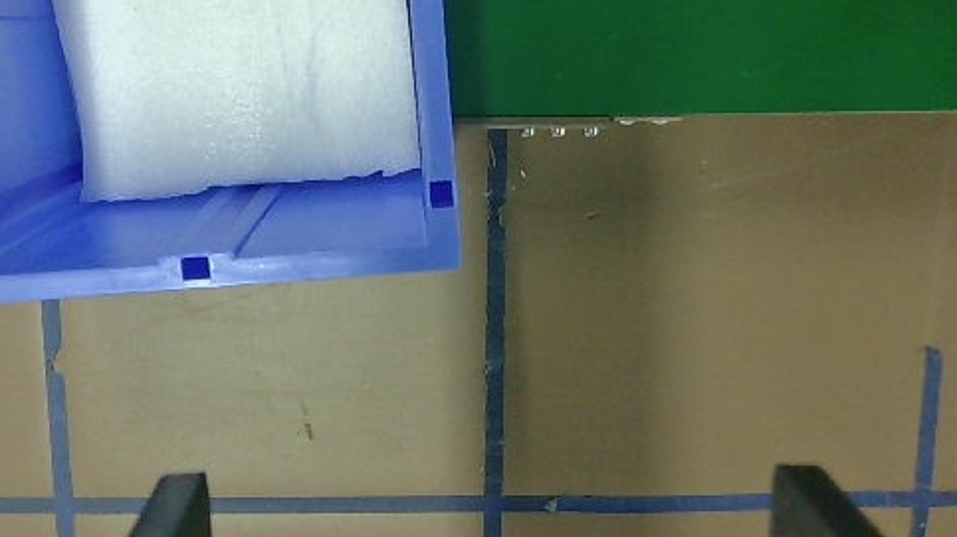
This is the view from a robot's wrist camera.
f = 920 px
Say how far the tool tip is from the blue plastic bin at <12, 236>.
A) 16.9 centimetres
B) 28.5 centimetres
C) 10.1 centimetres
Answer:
B
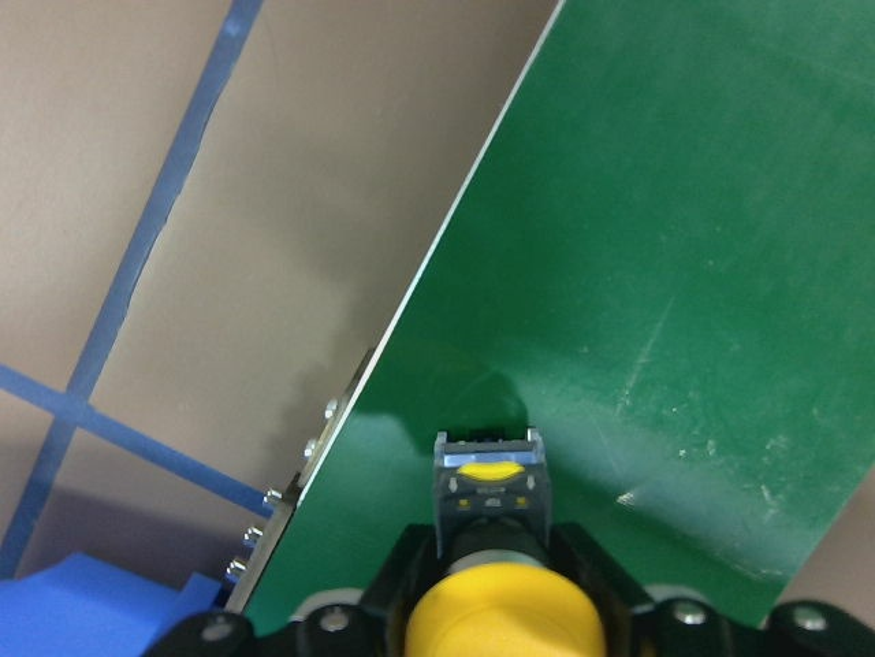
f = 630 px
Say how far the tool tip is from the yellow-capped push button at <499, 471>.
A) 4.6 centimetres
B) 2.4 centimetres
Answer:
B
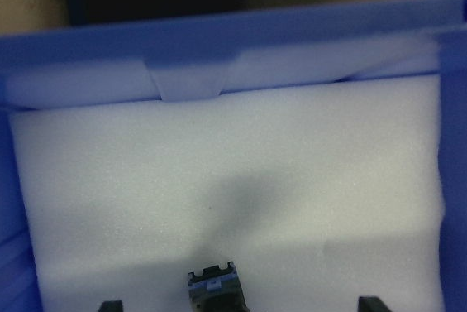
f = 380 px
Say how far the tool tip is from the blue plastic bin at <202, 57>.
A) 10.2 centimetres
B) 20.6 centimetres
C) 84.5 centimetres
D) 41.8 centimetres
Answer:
A
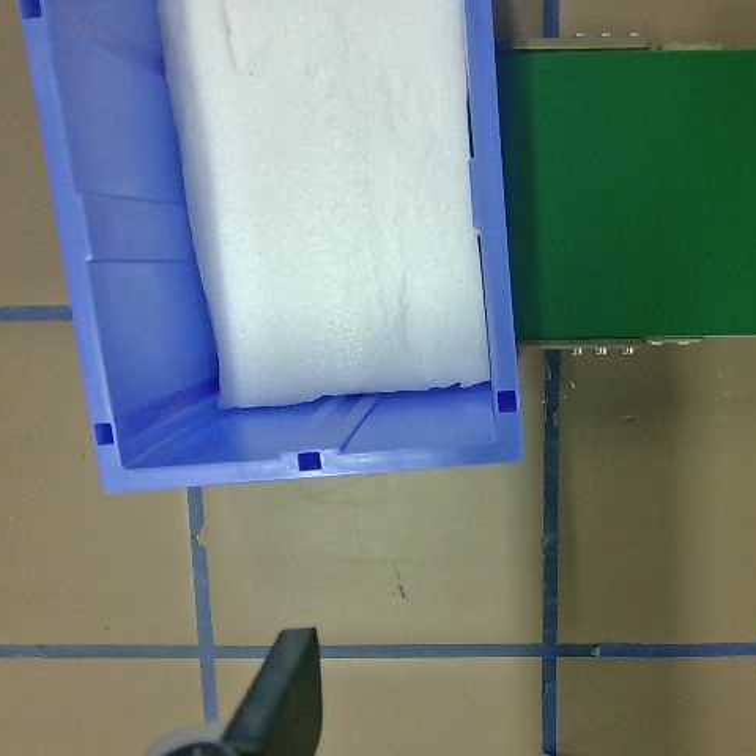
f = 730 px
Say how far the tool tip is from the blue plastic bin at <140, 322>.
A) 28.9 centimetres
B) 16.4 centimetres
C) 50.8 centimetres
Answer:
A
